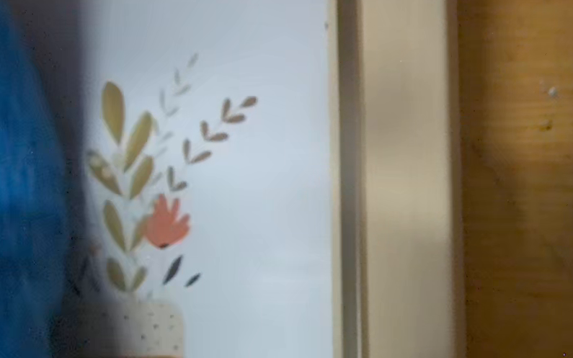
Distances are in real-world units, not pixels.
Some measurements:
<question>I'm wondering how far pixel (14, 280) is from pixel (340, 16). Round it.</question>
<answer>3 inches.</answer>
<question>For the log: distance between pixel (111, 127) and pixel (269, 305)? Round it.</question>
<answer>2 inches.</answer>
<question>What distance is pixel (340, 16) from the camera at? Round it.</question>
<answer>4 inches.</answer>
<question>camera to pixel (14, 280) distance pls
Round it.</question>
<answer>4 inches.</answer>
<question>Where along the depth axis is pixel (96, 285), counting from the camera? Round it.</question>
<answer>5 inches.</answer>
